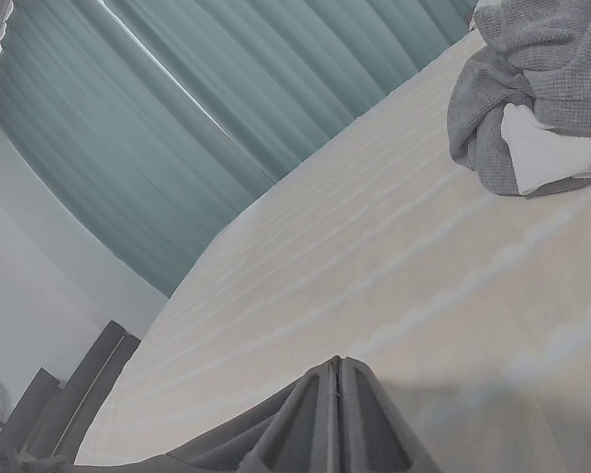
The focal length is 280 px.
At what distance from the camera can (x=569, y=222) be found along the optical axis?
13.9 centimetres

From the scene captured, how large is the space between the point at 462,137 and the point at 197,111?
60.95 inches

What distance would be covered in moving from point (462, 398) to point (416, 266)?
128 mm

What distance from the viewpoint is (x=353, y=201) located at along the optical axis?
45.6 centimetres

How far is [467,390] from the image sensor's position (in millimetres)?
133

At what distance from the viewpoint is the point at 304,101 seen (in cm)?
134.6

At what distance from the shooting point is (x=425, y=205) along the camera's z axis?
11.47 inches

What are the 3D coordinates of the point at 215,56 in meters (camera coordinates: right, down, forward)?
(-0.439, -0.926, 1.288)

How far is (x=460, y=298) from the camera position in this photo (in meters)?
0.180

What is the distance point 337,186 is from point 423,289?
394 mm

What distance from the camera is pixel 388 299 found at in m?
0.238

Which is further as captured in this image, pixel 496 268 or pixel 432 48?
pixel 432 48

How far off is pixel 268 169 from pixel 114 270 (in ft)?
5.649

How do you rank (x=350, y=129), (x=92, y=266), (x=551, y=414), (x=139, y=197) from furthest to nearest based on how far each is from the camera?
(x=92, y=266), (x=139, y=197), (x=350, y=129), (x=551, y=414)

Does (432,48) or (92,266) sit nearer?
(432,48)

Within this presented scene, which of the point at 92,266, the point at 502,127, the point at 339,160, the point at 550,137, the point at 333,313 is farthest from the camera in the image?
the point at 92,266

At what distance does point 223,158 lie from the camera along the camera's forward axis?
1.616m

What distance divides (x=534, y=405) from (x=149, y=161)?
2035 mm

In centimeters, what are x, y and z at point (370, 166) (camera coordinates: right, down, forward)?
(14.6, -13.8, 52.6)

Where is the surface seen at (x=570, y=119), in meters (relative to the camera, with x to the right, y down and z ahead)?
(0.182, -0.078, 0.124)

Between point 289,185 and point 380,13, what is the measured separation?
0.936m

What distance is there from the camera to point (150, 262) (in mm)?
2265

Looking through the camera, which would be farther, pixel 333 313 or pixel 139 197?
pixel 139 197
